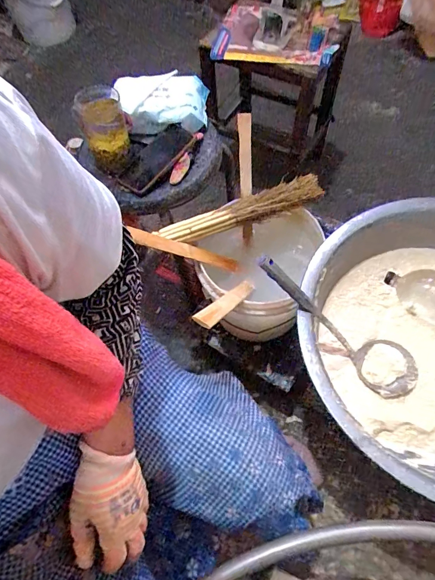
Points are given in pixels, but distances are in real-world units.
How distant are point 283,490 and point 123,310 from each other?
0.29m

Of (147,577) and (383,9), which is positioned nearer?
(147,577)

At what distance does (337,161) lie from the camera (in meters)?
1.40

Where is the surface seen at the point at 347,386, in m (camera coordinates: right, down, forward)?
(0.240, 0.178, 0.682)

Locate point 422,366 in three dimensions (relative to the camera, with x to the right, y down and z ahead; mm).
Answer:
(385, 144, 692)

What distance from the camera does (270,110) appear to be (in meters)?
1.33

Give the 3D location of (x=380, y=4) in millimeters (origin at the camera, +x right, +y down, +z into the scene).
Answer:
(806, -1413, 1825)

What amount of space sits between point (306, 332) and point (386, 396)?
0.651ft

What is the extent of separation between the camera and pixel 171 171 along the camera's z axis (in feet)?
2.37

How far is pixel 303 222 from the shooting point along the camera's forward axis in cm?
75.9

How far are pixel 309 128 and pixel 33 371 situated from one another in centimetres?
130.6

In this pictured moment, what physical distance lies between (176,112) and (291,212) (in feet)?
1.01

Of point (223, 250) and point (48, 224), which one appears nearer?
point (48, 224)

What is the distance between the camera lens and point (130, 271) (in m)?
0.40

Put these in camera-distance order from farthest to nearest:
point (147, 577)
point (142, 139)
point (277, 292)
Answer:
point (277, 292)
point (142, 139)
point (147, 577)

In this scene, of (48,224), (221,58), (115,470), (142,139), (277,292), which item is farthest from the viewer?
(221,58)

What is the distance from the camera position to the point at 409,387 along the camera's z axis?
2.192 ft

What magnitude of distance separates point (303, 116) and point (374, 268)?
2.404 feet

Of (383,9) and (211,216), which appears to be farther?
(383,9)

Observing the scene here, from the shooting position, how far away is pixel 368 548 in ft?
2.60

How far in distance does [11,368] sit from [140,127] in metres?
0.65

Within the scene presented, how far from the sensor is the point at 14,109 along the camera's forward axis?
0.730ft

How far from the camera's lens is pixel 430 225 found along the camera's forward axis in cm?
77.6
